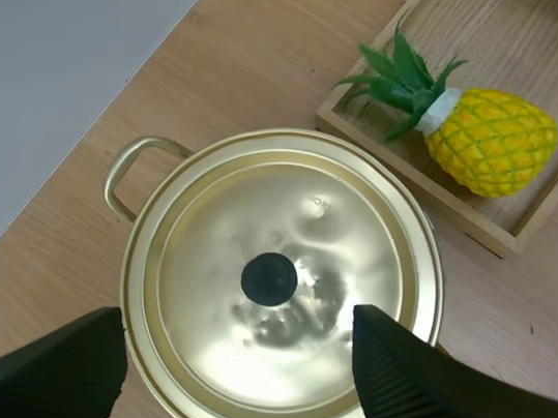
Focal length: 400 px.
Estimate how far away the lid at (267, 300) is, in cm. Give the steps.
Actual size ~ 16.9 cm
Edges: (175, 416), (377, 163)
Size in pixels = sqrt((377 - 175)**2 + (416 - 163)**2) = 324 px
Depth = focal length * actual size / size in pixels = 400 * 16.9 / 324 = 20.9 cm
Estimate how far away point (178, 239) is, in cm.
22.6
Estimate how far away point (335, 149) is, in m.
0.219
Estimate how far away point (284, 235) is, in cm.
21.6
